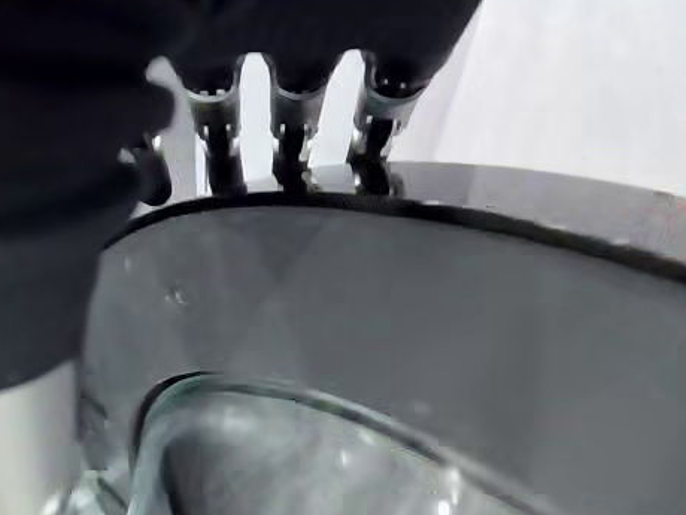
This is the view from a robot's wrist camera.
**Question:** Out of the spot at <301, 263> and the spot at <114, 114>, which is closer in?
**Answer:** The spot at <114, 114>

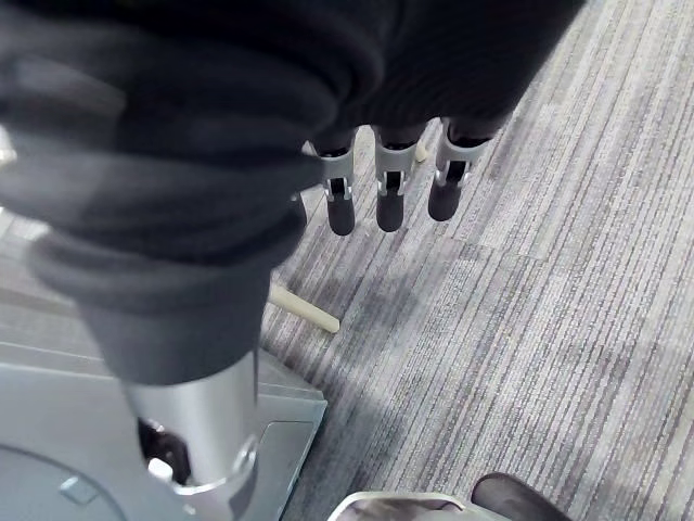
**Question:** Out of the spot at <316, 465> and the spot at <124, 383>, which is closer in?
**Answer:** The spot at <124, 383>

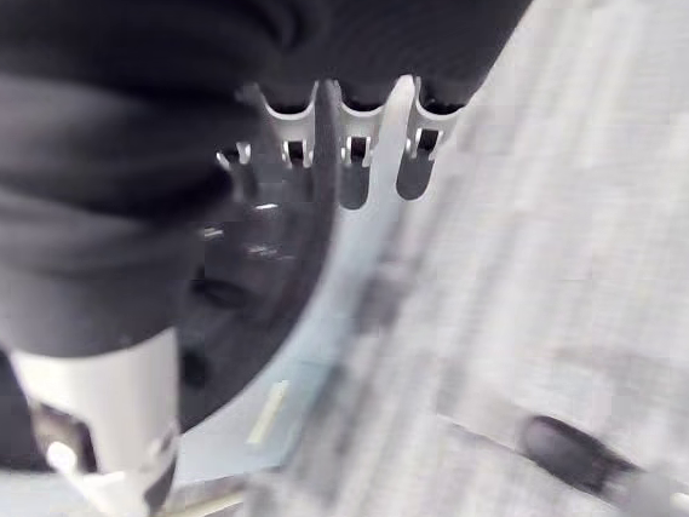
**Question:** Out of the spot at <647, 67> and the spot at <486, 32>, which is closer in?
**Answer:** The spot at <486, 32>

